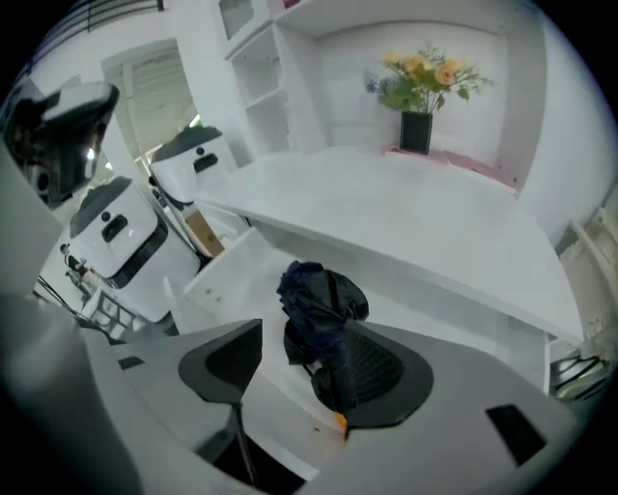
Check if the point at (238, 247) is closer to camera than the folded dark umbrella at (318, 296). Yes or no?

No

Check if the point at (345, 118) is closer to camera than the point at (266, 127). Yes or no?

Yes

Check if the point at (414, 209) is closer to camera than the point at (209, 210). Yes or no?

Yes

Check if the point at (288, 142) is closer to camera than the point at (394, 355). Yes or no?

No

